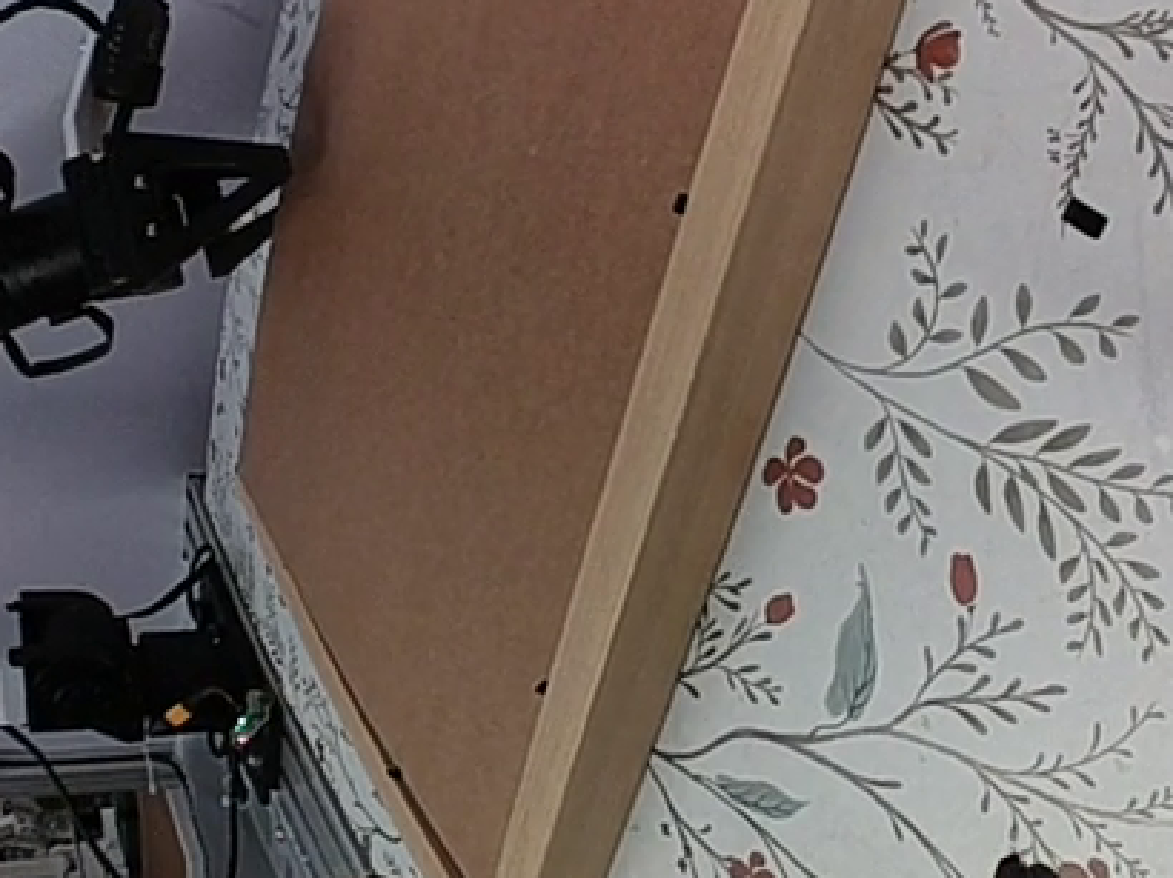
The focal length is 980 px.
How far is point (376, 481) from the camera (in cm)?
34.9
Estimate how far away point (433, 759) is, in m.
0.30
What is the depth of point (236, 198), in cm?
38.2
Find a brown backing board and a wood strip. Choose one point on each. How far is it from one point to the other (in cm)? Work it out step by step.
Brown backing board: pixel (519, 376), depth ≈ 26.6 cm
Wood strip: pixel (788, 132), depth ≈ 18.4 cm
Offset in the image plane ≈ 7.8 cm
Depth offset = 26.6 - 18.4 = 8.2 cm
Total distance = √(offset in the image plane² + depth offset²) = √(7.8² + 8.2²) = 11.3 cm
